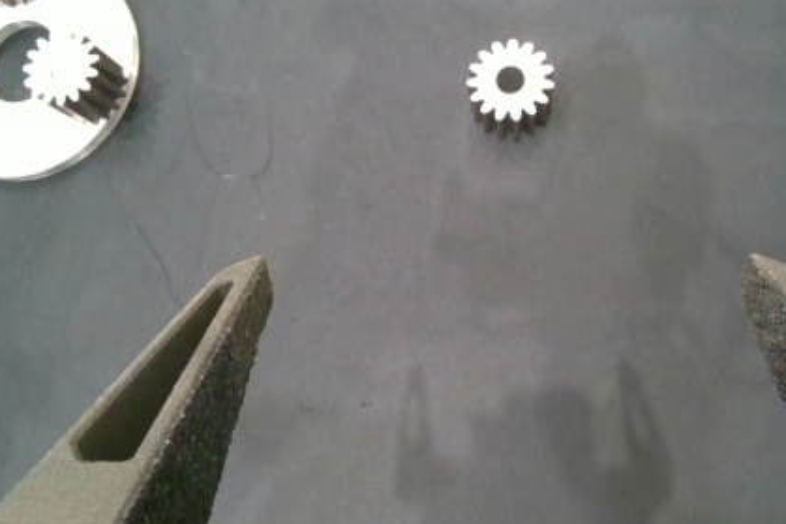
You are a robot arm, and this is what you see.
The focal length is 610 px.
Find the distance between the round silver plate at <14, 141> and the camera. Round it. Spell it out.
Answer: thirty-four centimetres
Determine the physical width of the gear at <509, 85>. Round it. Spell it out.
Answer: four centimetres
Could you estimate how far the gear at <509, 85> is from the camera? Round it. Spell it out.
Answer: thirty-one centimetres
